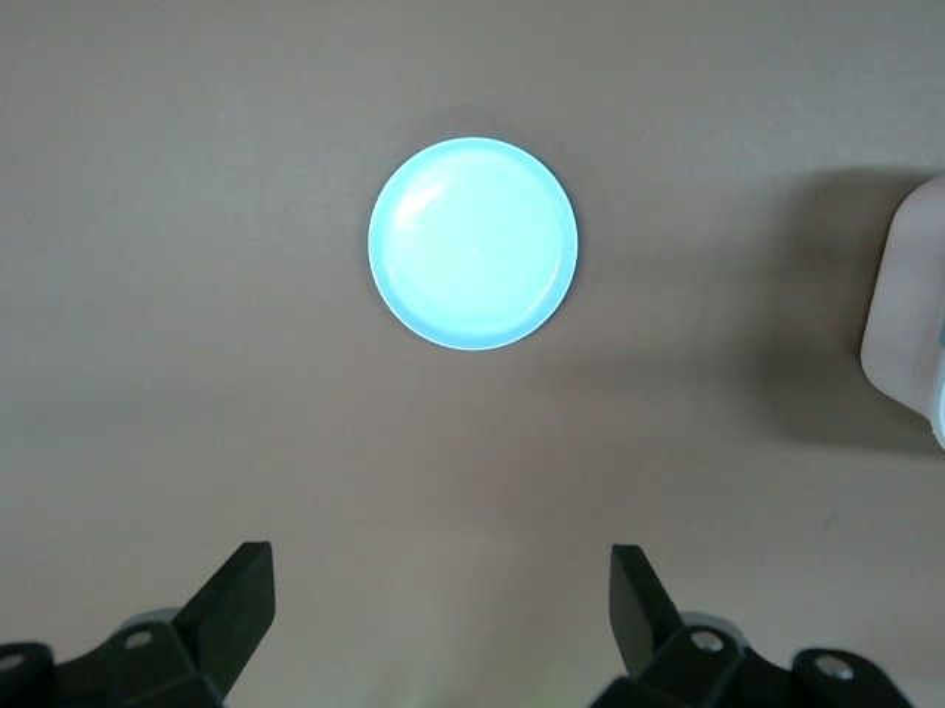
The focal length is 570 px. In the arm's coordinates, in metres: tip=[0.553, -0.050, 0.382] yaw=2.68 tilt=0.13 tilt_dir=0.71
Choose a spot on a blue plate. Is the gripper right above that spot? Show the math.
Blue plate: pixel (473, 244)
Spot straight below the gripper: (485, 346)
Gap right in the picture: about -0.010 m
Gap up in the picture: about 0.092 m
Picture right, in the arm's axes = (cos(yaw), sin(yaw)) = (cos(2.68), sin(2.68)) = (-0.895, 0.445)
Picture up, in the arm's axes = (-sin(yaw), cos(yaw)) = (-0.445, -0.895)
Move = gap right * picture right + gap up * picture up = -0.010 * (-0.895, 0.445) + 0.092 * (-0.445, -0.895) = (-0.032, -0.087) m
Target = tip + move = (0.553, -0.050) + (-0.032, -0.087) = (0.521, -0.137) m
Length of the move = sqrt((-0.032)^2 + (-0.087)^2) = 0.093 m
Lined up (within 0.02 m)? 0.093 >= 0.02, so no
